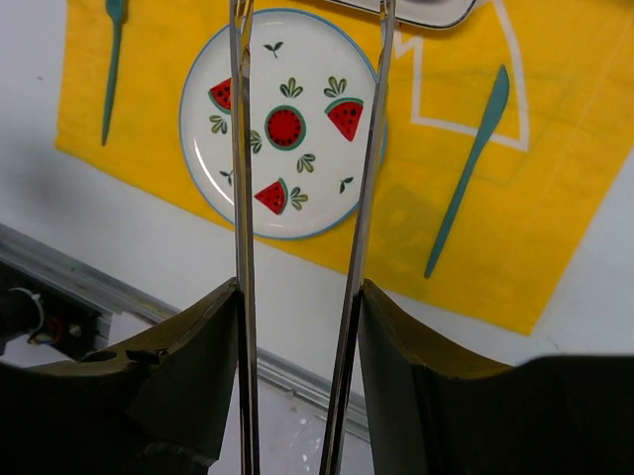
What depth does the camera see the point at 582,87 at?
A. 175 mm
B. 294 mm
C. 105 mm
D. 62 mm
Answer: B
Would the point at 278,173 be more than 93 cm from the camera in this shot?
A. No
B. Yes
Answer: A
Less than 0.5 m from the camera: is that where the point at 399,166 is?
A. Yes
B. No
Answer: A
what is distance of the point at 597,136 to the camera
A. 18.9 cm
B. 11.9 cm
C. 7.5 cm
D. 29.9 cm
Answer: D
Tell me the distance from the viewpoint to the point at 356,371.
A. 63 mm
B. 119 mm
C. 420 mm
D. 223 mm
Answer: C
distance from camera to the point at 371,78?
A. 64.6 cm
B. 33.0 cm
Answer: B
